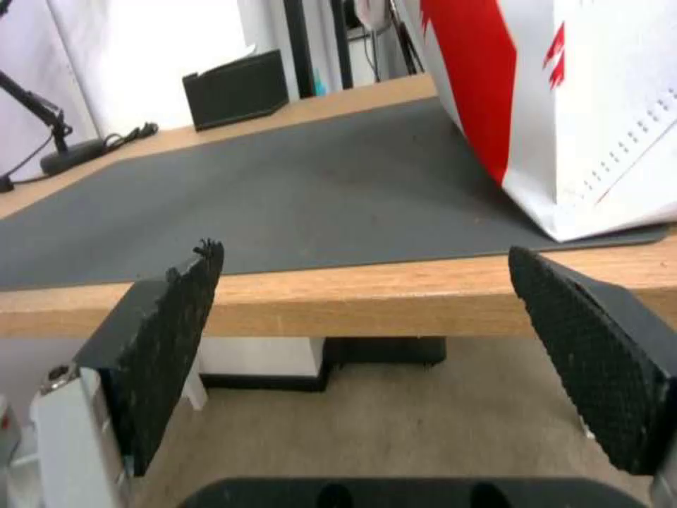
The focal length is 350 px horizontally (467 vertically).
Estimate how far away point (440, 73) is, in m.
0.260
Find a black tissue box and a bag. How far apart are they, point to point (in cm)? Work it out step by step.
Black tissue box: at (245, 89), depth ≈ 75.8 cm
Bag: at (558, 89), depth ≈ 20.3 cm
Offset across the image ≈ 39.1 cm
Depth offset = 75.8 - 20.3 = 55.5 cm
Straight-line distance = sqrt(offset across the image^2 + depth offset^2) = sqrt(39.1^2 + 55.5^2) = 67.9 cm
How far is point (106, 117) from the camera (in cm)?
101.6
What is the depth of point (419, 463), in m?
0.963
